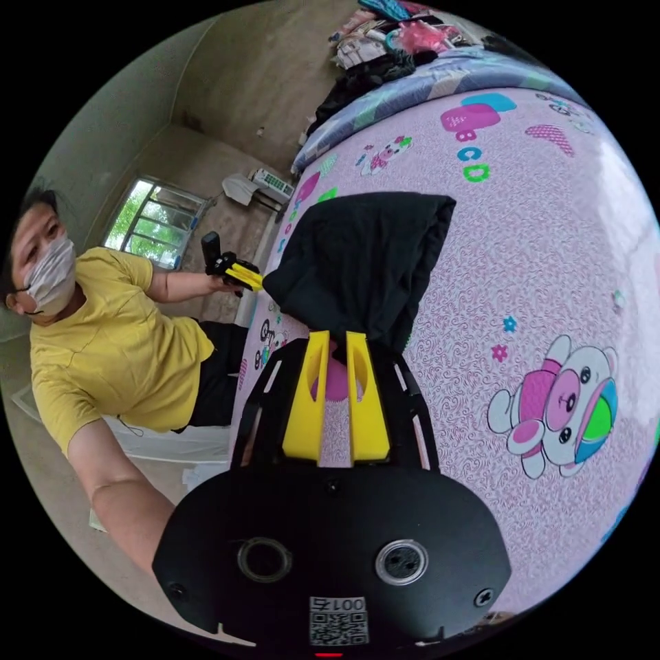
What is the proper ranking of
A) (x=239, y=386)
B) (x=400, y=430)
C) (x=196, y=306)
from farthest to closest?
(x=196, y=306) > (x=239, y=386) > (x=400, y=430)

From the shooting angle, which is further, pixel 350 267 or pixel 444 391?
pixel 350 267

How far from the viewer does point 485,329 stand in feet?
0.571

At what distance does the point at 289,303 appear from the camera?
1.107 feet

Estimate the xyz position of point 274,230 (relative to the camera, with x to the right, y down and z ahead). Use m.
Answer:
(-0.868, -1.587, 2.591)

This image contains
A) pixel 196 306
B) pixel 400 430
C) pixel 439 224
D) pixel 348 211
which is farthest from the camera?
pixel 196 306

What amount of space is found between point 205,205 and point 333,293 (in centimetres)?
326.4

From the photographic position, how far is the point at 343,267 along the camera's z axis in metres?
0.296

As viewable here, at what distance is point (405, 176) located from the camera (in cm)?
28.7

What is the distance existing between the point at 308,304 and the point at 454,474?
320 mm

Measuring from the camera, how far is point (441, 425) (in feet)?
0.620

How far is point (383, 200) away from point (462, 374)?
28.1 centimetres

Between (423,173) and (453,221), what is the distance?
147 mm

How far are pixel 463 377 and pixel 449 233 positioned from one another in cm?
19.1

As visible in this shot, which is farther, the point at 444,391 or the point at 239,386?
the point at 239,386

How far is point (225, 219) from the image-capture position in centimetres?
235.1

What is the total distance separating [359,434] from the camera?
0.212 feet

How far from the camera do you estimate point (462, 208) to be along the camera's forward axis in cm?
20.3

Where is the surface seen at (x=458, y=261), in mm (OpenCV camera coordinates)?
(160, -95, 205)

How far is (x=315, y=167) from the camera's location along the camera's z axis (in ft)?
2.029

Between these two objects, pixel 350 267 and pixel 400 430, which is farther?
pixel 350 267

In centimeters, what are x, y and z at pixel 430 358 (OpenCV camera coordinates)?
(11.9, 2.6, 21.6)

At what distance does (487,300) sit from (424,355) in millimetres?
101
